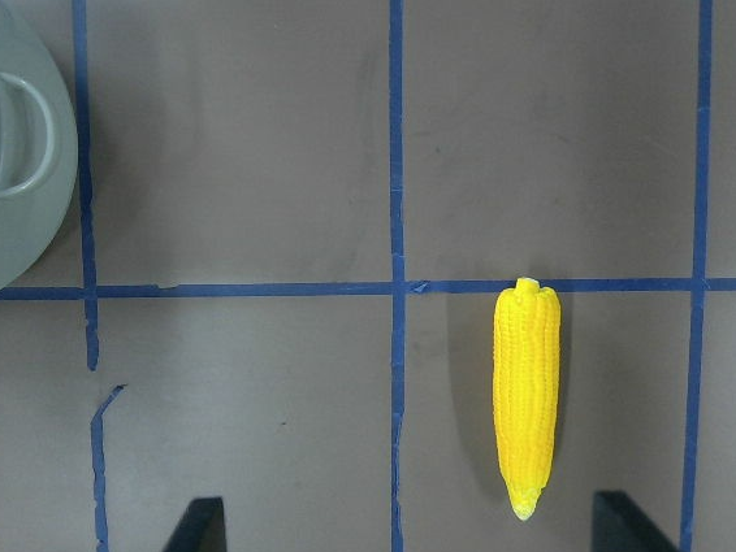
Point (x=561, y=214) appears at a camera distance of 0.474 m.
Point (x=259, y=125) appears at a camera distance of 0.468 m.
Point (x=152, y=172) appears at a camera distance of 0.469 m.
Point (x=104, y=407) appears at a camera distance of 0.482 m.
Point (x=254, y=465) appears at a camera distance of 0.486 m.
